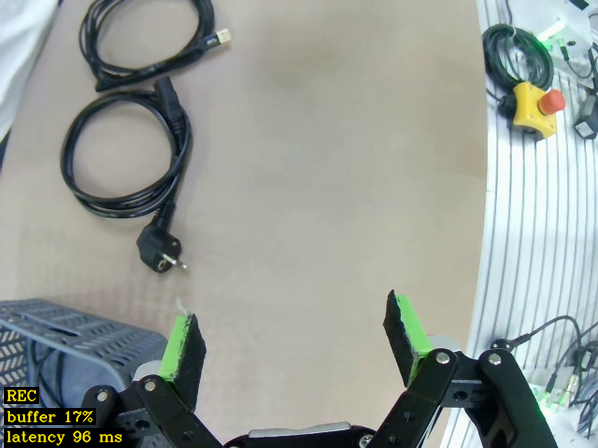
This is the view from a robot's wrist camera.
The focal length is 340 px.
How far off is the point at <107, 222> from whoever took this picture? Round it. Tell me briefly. 13 inches, roughly.
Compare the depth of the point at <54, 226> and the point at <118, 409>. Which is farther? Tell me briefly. The point at <54, 226>, I'd say.
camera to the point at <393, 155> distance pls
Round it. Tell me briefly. 13 inches, roughly.
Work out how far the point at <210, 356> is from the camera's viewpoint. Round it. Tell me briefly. It's 12 inches away.
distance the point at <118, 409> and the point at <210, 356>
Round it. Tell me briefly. Estimated: 10 inches.
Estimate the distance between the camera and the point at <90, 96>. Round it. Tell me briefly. Maybe 13 inches.
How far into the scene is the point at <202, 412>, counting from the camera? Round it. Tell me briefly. About 12 inches.
